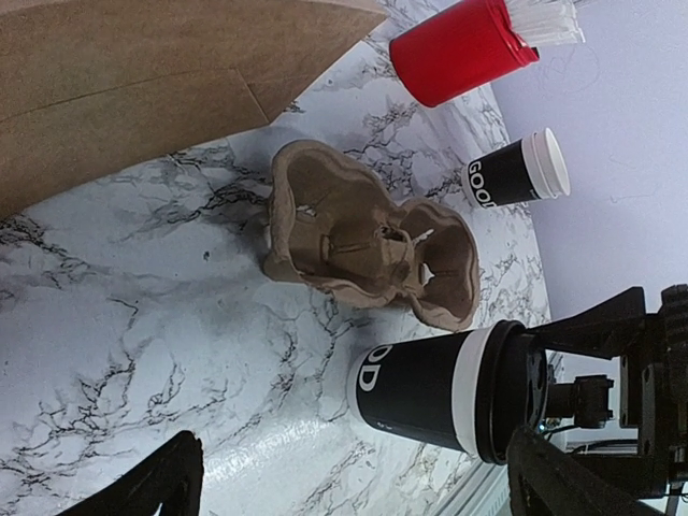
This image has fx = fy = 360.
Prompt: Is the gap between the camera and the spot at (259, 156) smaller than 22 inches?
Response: Yes.

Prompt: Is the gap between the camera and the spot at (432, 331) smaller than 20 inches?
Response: Yes.

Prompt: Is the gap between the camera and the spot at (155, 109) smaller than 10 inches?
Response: Yes.

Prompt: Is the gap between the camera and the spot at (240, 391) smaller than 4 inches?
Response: No.

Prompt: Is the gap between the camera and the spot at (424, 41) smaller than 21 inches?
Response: Yes.

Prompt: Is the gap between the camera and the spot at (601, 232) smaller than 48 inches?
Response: Yes.

